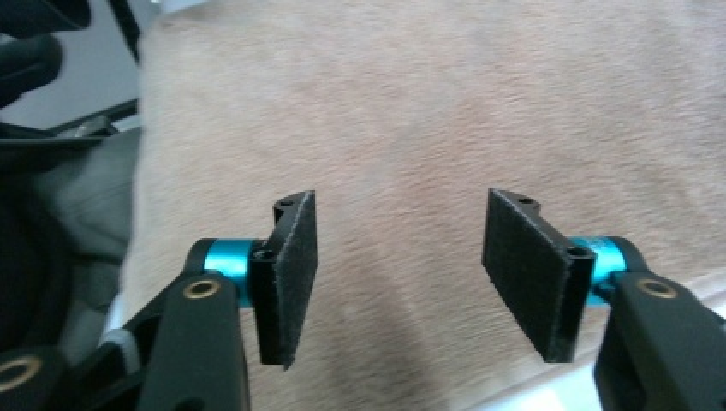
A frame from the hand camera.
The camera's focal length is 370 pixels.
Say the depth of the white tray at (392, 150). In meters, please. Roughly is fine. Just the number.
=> not found
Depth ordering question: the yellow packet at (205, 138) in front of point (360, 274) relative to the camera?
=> not visible
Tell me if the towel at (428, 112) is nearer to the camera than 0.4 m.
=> yep
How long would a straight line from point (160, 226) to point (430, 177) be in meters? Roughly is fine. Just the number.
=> 0.14
